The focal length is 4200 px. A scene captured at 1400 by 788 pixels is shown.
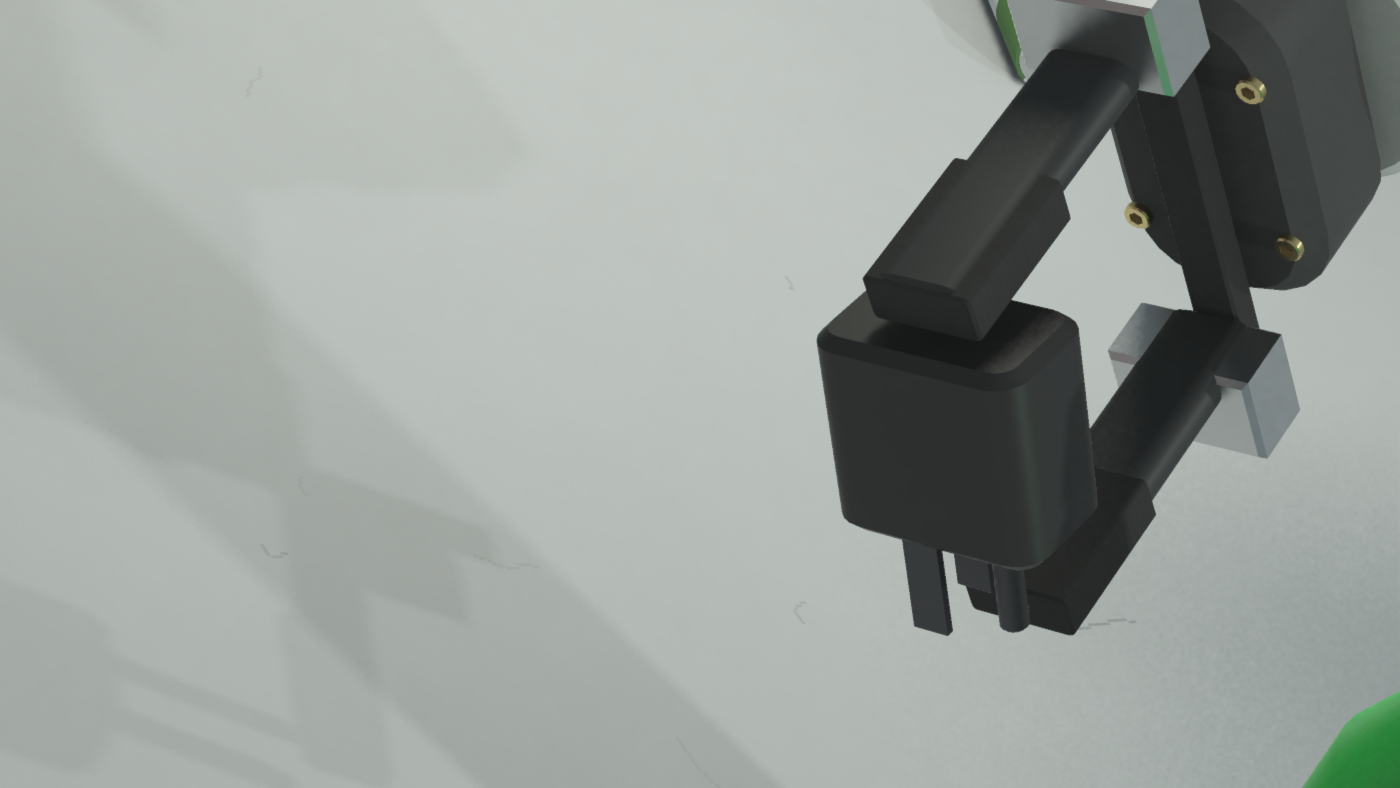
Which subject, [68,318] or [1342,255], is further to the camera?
[1342,255]

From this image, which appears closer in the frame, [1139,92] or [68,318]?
[1139,92]

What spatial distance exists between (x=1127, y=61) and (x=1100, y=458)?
0.235ft

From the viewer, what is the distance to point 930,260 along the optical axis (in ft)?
2.036

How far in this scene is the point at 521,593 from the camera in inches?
29.24

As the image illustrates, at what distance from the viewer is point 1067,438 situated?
627 millimetres

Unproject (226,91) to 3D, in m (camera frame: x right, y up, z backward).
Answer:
(-0.094, 0.060, -0.834)

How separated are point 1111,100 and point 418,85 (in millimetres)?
260

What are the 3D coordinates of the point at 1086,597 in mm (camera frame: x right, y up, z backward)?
(61, -32, -661)

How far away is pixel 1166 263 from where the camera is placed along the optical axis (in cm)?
94.8

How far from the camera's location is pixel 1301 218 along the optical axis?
0.680 meters

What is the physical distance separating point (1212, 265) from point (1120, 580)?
15.5 centimetres

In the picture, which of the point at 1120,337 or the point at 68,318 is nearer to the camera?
the point at 1120,337

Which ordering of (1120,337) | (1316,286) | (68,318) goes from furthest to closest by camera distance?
1. (1316,286)
2. (68,318)
3. (1120,337)

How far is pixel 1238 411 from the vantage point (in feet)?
2.258

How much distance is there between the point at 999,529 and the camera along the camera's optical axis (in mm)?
626

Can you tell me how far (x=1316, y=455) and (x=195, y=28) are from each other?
10.13 inches

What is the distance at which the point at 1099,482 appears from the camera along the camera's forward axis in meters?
0.672

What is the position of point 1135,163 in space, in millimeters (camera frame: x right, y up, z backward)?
(72, 38, -690)

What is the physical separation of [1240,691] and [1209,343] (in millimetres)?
145

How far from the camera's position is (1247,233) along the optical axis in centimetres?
68.7

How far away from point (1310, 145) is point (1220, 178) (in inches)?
0.65

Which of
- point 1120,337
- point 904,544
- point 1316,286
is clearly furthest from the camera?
point 1316,286
